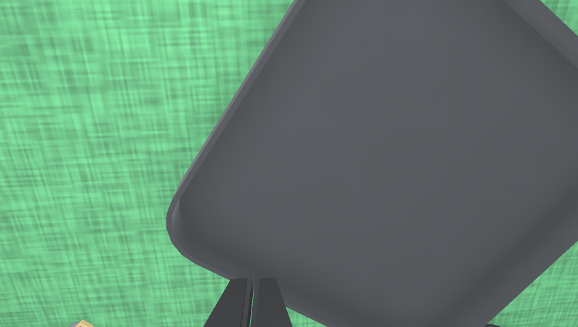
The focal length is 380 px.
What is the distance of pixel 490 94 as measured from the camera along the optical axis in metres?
0.29

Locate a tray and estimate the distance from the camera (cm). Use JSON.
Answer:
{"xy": [393, 161], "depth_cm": 30.5}

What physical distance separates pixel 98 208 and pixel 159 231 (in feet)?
0.17

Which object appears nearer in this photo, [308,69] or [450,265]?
[308,69]

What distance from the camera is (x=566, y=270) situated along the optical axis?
0.36m

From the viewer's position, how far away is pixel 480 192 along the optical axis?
321 mm

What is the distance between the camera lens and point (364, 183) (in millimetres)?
311

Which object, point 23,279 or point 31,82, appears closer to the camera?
point 31,82

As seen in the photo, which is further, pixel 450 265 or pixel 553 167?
pixel 450 265

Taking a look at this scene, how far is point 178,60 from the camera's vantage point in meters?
0.27

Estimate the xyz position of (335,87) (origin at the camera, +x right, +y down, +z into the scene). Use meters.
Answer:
(0.034, -0.056, 0.278)

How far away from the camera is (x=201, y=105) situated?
0.28m

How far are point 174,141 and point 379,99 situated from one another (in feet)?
0.52

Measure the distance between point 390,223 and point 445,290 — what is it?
9.8cm

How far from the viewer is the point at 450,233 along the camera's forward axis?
1.101 ft

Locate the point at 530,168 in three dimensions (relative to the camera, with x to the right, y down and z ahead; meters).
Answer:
(0.201, 0.004, 0.315)

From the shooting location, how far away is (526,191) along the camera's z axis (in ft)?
1.06
